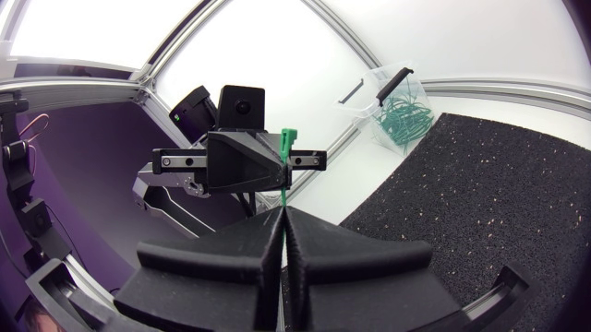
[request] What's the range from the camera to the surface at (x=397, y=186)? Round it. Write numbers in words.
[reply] forty centimetres
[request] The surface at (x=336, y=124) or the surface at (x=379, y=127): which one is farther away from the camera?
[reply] the surface at (x=336, y=124)
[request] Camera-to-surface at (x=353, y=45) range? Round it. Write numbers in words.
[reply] seventy centimetres
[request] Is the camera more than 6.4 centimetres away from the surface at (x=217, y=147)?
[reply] yep
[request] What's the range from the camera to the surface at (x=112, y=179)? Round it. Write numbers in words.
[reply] one hundred four centimetres
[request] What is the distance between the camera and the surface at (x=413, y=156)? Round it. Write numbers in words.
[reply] forty-two centimetres
